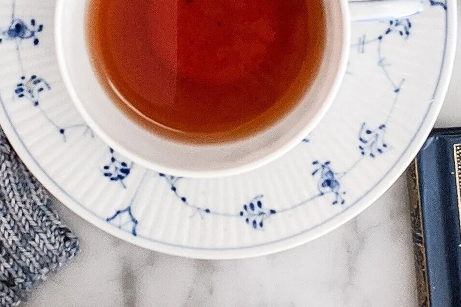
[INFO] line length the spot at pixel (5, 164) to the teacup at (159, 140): 5 centimeters.
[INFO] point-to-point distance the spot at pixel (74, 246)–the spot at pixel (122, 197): 3 centimeters.
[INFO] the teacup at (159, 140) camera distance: 46 centimeters.
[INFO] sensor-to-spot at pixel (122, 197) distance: 47 centimeters.
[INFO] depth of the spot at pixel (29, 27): 47 centimeters.
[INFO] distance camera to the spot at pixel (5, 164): 48 centimeters.
